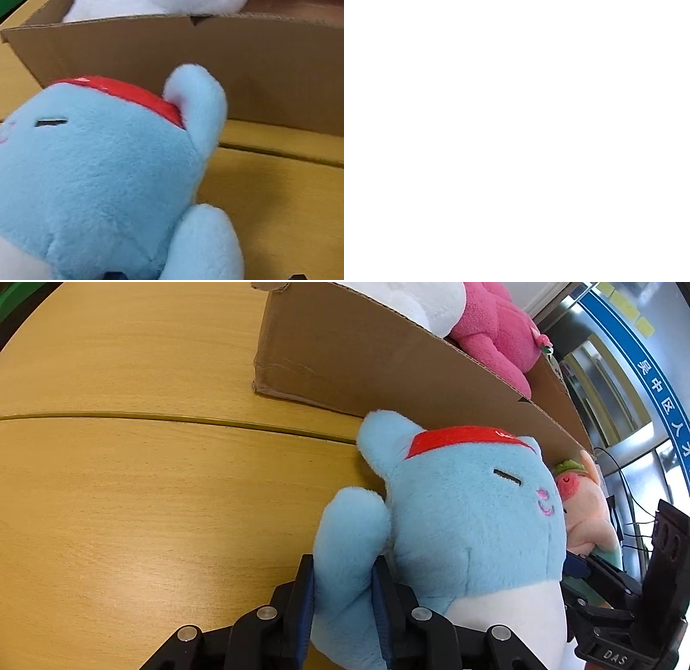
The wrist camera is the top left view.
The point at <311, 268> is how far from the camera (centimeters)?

13.6 cm

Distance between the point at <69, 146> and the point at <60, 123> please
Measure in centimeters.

1.2 cm

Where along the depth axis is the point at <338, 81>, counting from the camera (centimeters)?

14.3 cm

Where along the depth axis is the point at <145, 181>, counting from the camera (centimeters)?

10.7 cm

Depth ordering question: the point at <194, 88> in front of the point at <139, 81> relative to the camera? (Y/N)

Y

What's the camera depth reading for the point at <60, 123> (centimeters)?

11.1 cm

